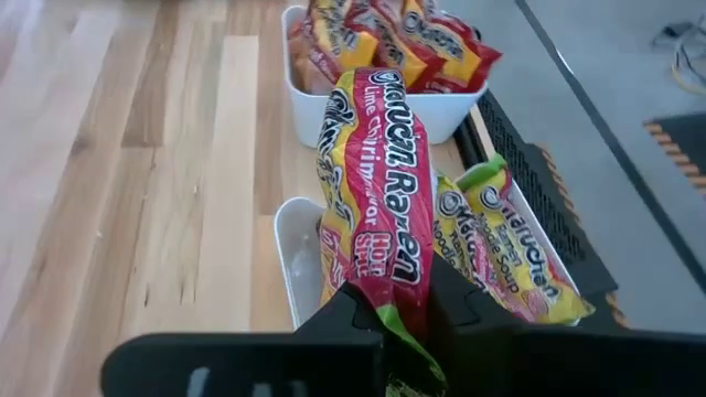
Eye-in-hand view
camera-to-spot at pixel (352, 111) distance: 12 centimeters.
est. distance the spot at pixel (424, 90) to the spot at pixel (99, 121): 34 centimeters.
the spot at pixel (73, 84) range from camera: 39 centimeters.
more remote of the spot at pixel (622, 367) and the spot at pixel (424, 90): The spot at pixel (424, 90).
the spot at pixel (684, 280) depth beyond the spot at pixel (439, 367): 128 centimeters.
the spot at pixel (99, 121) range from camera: 37 centimeters.
